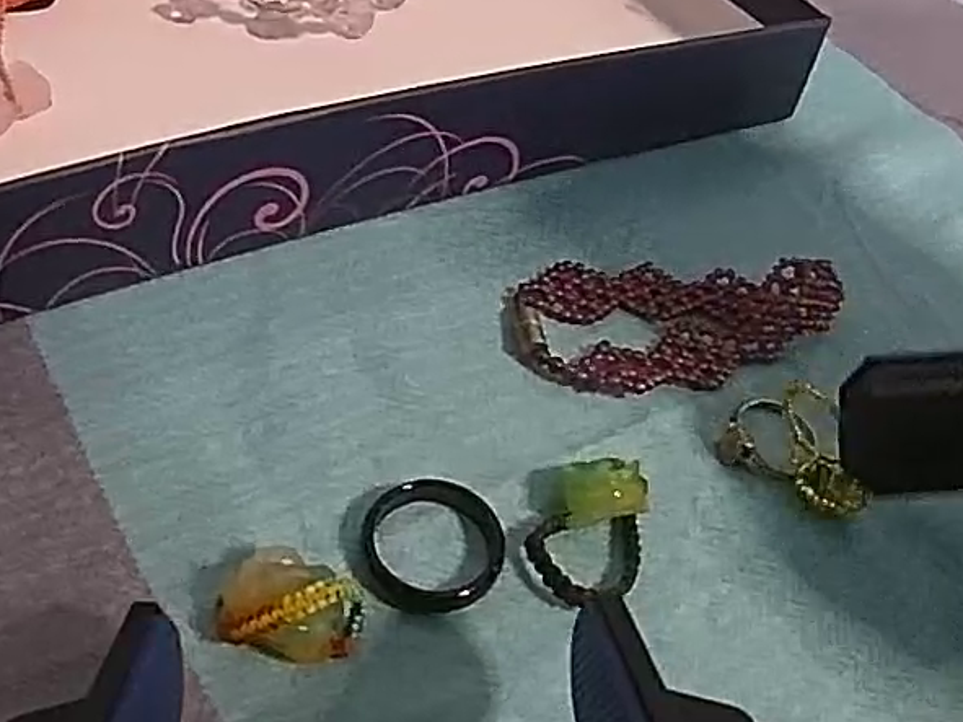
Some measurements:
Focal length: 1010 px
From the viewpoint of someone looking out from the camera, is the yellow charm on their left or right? left
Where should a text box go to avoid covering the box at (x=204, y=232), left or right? right
